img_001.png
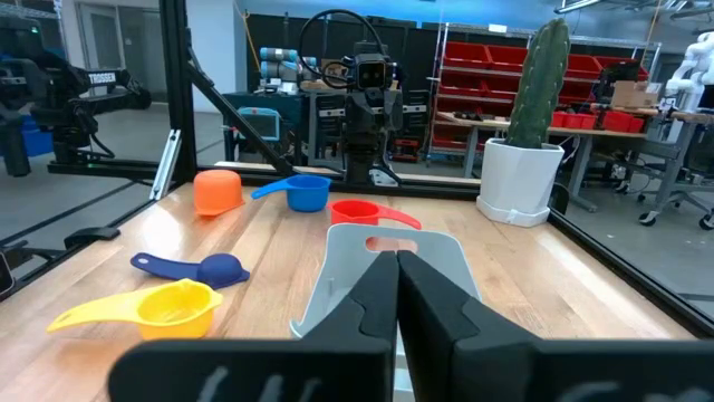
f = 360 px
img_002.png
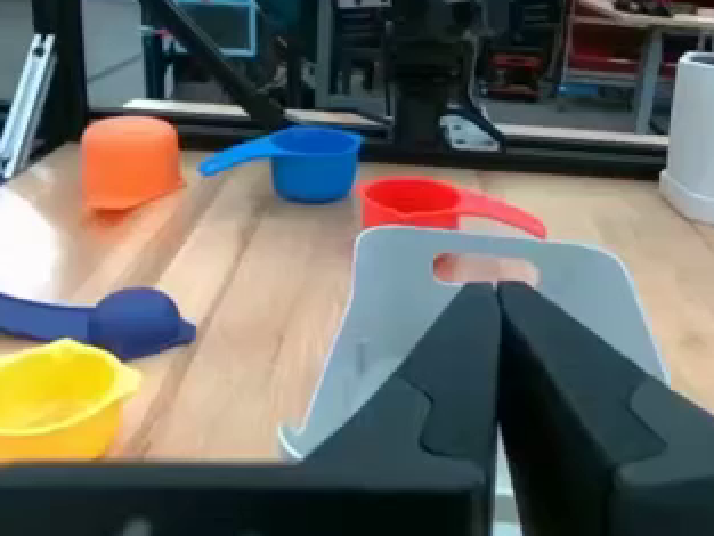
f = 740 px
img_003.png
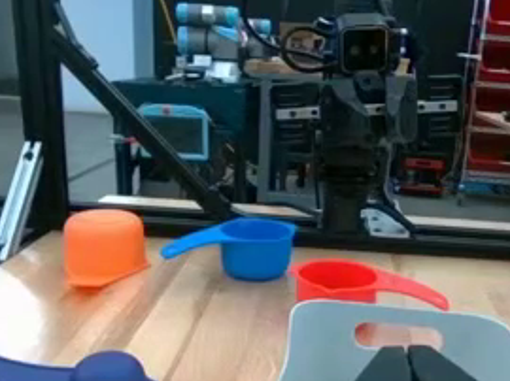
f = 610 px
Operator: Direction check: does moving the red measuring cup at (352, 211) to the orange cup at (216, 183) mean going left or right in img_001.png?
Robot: left
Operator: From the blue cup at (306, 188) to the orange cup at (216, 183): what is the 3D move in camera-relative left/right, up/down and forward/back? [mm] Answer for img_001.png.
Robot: left 147 millimetres, up 7 millimetres, back 8 millimetres
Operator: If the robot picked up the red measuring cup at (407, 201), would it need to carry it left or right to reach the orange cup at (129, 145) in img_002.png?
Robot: left
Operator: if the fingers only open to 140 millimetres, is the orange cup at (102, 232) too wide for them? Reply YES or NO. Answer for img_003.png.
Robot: NO
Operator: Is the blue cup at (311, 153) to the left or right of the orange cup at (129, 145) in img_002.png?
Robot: right
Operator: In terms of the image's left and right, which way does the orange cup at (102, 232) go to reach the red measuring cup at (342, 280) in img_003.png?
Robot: right
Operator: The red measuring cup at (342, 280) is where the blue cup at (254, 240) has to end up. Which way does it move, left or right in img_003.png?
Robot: right
